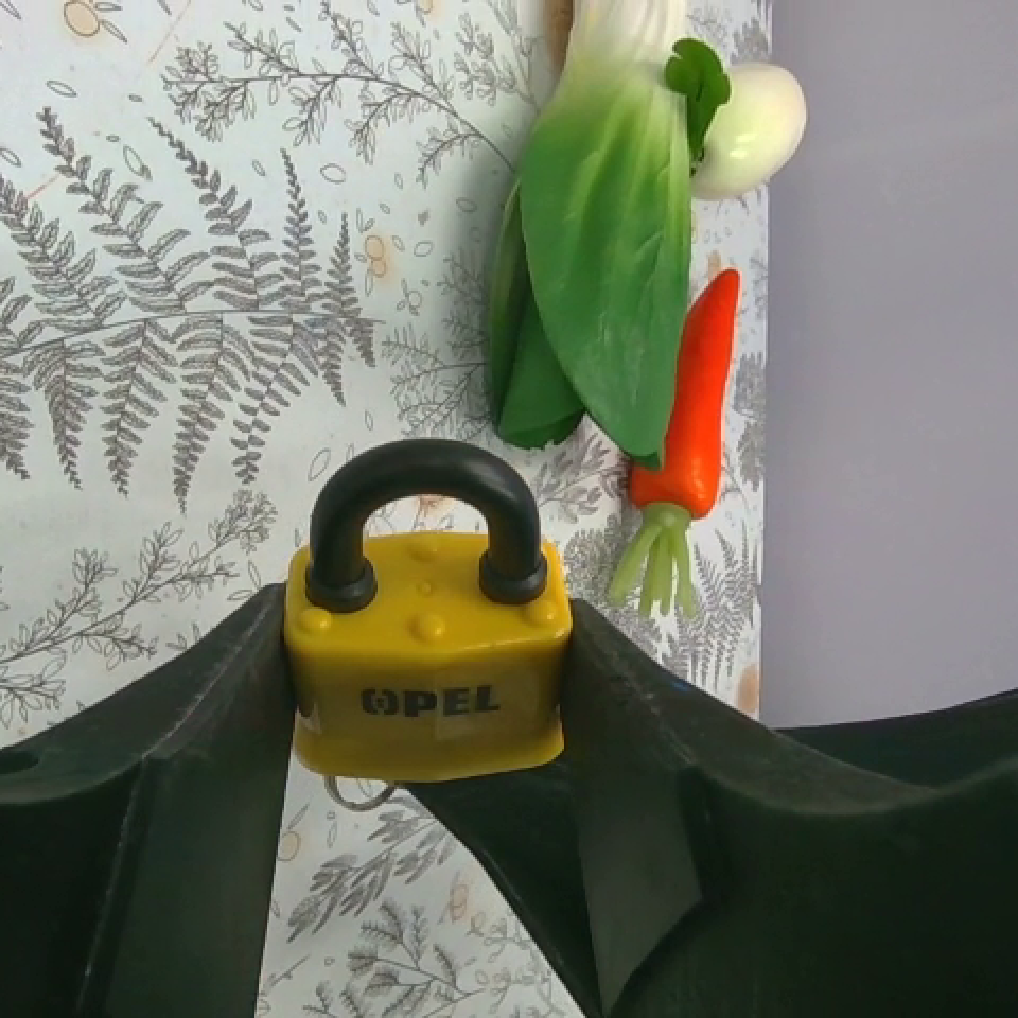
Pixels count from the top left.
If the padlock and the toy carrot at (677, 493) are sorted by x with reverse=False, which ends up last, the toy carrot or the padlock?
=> the toy carrot
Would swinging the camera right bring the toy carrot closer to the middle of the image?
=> yes
